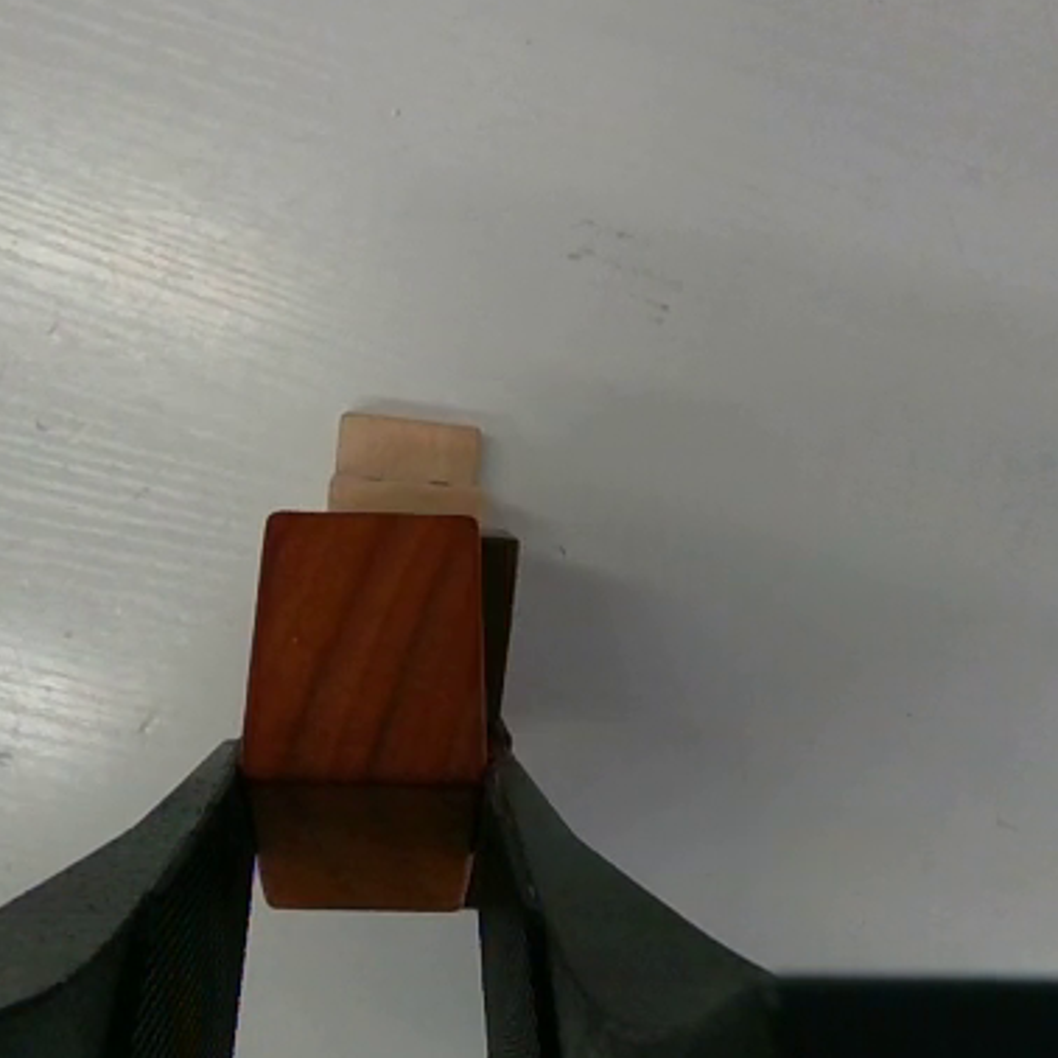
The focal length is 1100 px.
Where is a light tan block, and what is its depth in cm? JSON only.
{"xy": [410, 463], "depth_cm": 23.4}
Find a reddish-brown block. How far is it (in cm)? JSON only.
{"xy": [368, 689], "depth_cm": 14.0}
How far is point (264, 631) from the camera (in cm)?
14.3
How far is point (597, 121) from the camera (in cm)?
23.9
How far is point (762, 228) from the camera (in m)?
0.24
